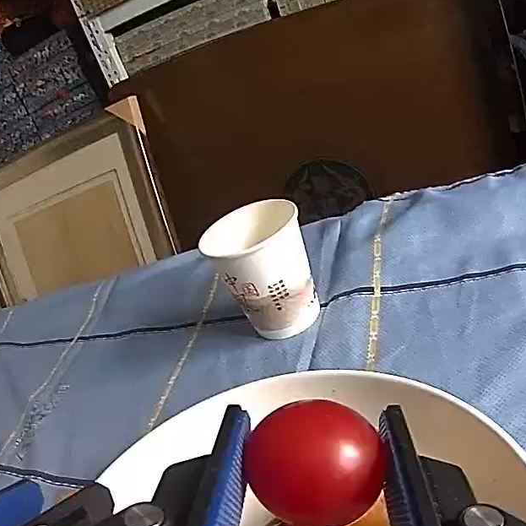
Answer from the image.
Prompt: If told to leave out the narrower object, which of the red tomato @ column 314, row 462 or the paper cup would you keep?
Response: the paper cup

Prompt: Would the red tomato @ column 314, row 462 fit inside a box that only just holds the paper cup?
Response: yes

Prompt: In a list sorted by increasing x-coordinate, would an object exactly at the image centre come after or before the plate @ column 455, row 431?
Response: before

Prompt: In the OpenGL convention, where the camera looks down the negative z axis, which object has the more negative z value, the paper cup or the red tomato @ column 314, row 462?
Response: the paper cup

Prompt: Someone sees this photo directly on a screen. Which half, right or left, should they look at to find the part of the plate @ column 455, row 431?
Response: right

